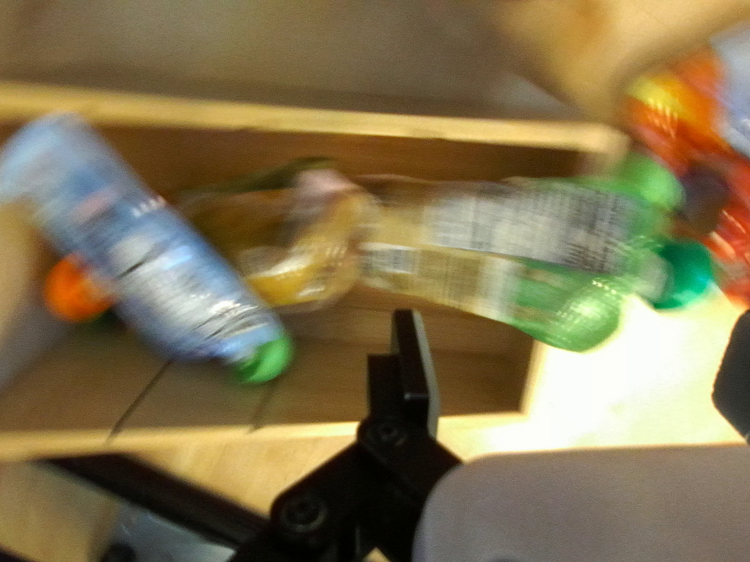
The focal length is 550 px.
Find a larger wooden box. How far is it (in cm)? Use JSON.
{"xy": [223, 112], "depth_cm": 19.3}
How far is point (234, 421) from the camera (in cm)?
25.6
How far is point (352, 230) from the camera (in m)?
0.242
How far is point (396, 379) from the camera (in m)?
0.127
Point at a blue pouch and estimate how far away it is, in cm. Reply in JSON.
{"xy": [139, 251], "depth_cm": 21.7}
